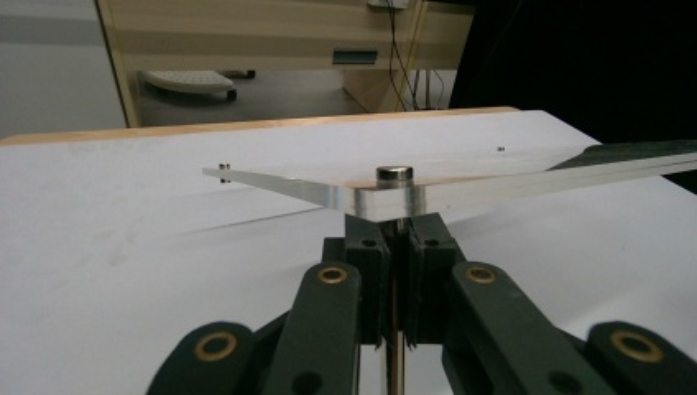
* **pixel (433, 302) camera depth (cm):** 8
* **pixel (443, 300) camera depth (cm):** 8
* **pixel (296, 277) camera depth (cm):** 27
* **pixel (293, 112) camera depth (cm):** 178
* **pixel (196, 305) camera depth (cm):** 24
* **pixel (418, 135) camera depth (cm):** 49
